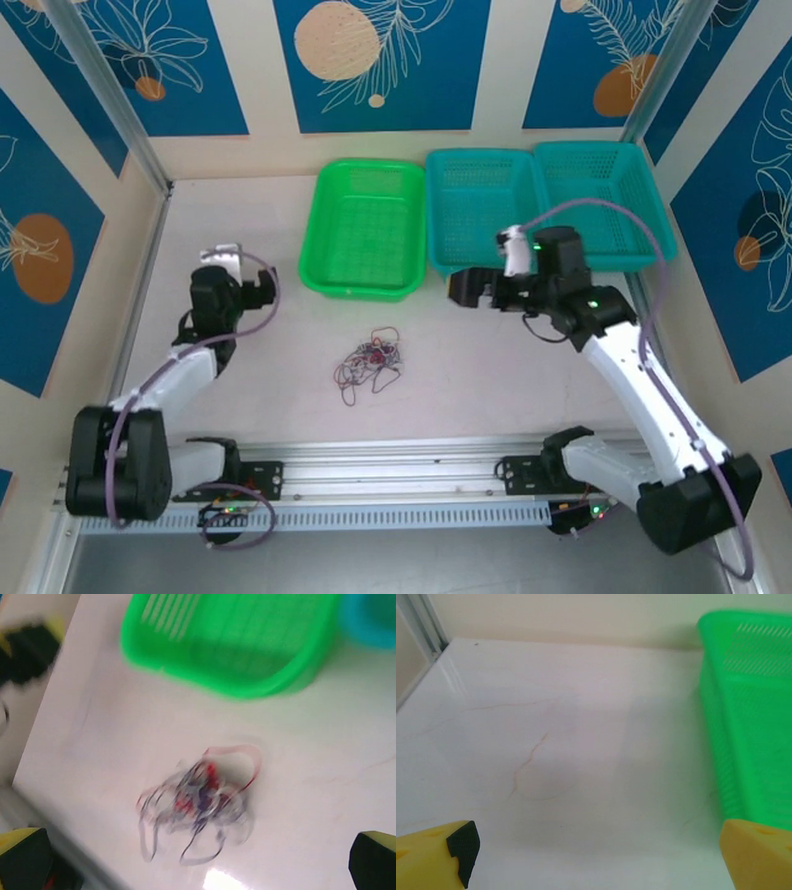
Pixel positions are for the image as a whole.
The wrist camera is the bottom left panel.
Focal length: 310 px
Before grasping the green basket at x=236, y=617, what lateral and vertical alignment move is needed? 0.05 m to the right and 0.03 m up should do it.
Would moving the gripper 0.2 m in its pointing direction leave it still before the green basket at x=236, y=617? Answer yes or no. Yes
